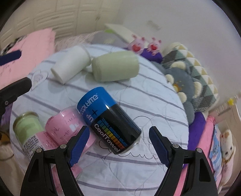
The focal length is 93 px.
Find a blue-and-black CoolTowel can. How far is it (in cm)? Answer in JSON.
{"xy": [110, 122], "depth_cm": 13.2}
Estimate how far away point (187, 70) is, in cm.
59.5
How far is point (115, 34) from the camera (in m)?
0.962
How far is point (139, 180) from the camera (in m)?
0.145
